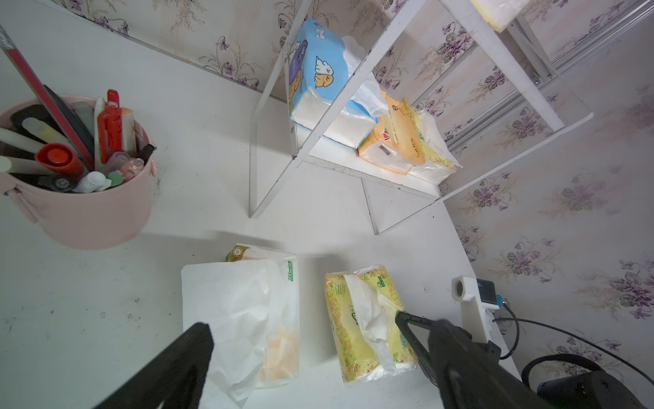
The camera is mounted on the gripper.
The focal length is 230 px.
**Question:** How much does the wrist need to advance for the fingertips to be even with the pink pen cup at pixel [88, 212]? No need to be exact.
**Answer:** Approximately 10 centimetres.

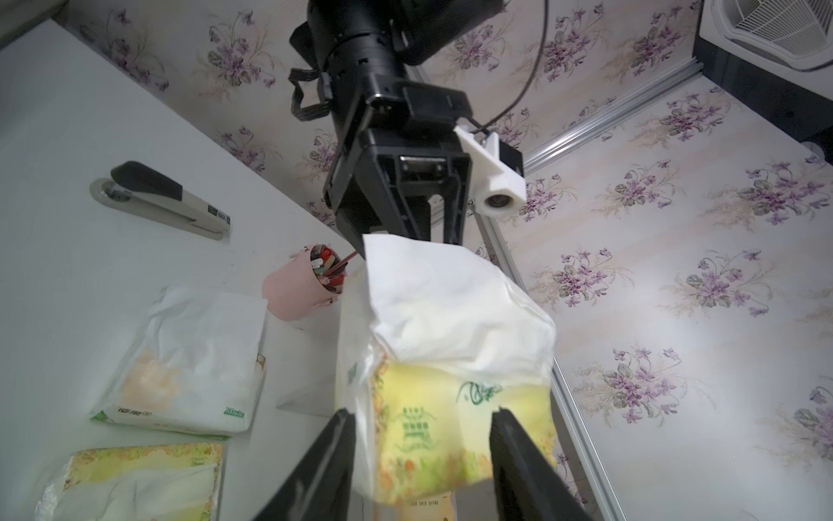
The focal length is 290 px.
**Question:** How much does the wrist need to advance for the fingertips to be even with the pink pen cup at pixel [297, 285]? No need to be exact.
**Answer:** Approximately 36 centimetres.

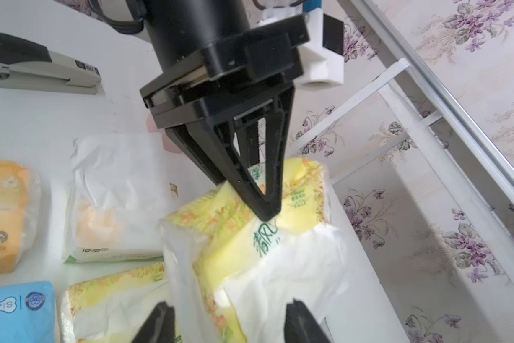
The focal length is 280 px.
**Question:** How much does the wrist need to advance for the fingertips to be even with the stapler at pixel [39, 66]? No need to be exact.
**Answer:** Approximately 32 centimetres.

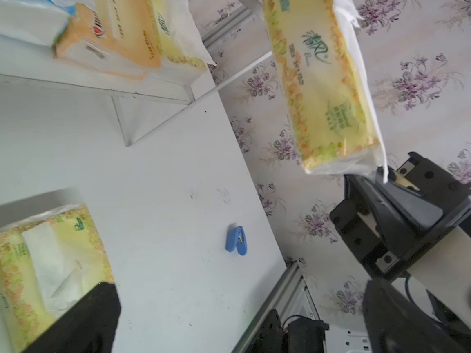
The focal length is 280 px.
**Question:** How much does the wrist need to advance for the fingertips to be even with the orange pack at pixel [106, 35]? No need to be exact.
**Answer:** Approximately 22 centimetres.

